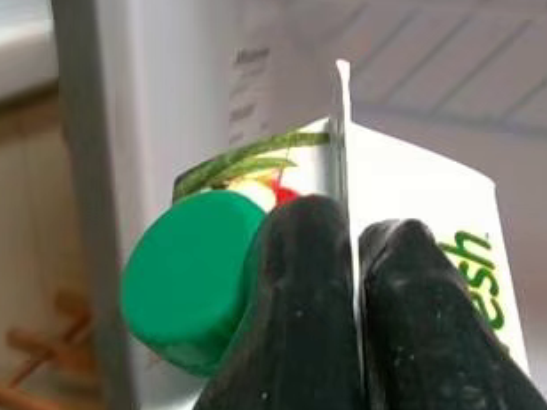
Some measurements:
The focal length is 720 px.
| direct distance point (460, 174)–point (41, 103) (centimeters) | 45 |
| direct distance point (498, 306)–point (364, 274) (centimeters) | 5 |
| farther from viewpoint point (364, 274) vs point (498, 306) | point (498, 306) |
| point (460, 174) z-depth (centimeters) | 14 |
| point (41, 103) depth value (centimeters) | 53 |
